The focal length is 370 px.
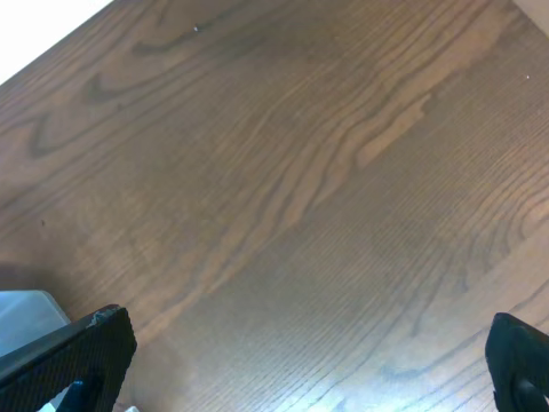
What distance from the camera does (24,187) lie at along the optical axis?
1.485 ft

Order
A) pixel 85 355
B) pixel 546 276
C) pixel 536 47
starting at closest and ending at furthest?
pixel 85 355, pixel 546 276, pixel 536 47

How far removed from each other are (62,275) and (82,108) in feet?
0.641

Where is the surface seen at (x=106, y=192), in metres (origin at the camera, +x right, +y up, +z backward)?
(-0.191, 0.015, -0.442)

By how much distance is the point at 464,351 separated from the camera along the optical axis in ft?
1.259

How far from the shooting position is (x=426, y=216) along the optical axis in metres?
0.402

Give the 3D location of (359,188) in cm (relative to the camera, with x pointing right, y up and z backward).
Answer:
(9.7, 2.0, -41.3)

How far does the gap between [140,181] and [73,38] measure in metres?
0.198

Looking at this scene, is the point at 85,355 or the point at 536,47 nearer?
the point at 85,355

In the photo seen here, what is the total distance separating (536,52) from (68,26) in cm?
55.8

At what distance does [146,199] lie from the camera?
0.436 meters

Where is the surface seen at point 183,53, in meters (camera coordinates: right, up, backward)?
(-0.107, 0.182, -0.451)

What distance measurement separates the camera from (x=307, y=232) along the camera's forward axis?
414 mm

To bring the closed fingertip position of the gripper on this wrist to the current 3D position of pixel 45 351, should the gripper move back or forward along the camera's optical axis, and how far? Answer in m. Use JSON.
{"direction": "back", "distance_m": 0.019}

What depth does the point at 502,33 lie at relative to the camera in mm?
415

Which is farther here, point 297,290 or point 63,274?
point 63,274

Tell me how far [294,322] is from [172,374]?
0.145 metres

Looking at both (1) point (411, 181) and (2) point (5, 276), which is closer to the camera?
(1) point (411, 181)

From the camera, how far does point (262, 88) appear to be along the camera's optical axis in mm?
436

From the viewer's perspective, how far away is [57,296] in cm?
43.5

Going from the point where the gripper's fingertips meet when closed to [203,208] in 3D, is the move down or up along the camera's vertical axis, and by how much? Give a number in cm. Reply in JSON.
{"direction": "up", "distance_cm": 3.1}

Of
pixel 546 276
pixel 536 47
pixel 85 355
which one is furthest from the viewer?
pixel 536 47

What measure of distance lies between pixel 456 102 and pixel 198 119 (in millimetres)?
301

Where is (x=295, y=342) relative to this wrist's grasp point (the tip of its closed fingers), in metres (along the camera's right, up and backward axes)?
(0.016, -0.114, -0.309)

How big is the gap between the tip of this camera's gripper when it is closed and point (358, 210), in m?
0.329

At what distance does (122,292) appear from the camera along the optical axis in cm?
42.8

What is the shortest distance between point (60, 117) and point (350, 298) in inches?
15.69
